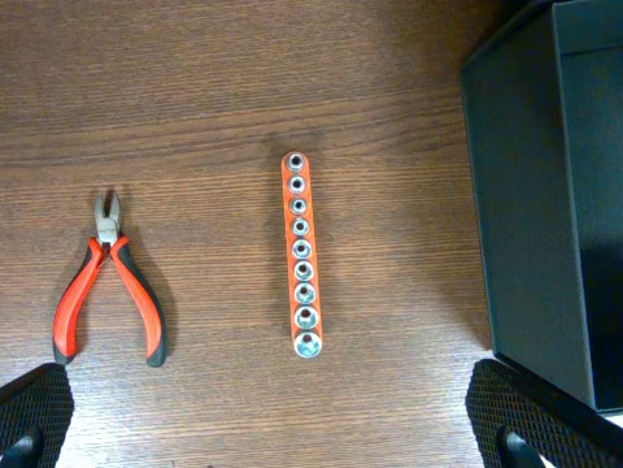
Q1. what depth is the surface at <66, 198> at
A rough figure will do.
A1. Relative to the camera, the surface at <66, 198> sits at a depth of 10 inches.

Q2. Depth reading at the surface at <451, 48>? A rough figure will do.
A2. From the look of it, the surface at <451, 48> is 10 inches from the camera.

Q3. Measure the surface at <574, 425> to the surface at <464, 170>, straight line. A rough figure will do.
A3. The real-world distance between the surface at <574, 425> and the surface at <464, 170> is approximately 9 inches.

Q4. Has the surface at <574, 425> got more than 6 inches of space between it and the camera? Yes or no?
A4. No

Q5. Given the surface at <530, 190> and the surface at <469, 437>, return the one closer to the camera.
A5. Between the surface at <469, 437> and the surface at <530, 190>, the nearer to the camera turns out to be the surface at <530, 190>.

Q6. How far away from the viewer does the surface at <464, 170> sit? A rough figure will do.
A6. From the lens, the surface at <464, 170> is about 11 inches away.

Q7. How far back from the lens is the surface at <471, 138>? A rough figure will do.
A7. The surface at <471, 138> appears at a camera distance of 10 inches.

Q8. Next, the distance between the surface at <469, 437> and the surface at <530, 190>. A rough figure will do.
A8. Measured in 3D, the distance from the surface at <469, 437> to the surface at <530, 190> is 6 inches.

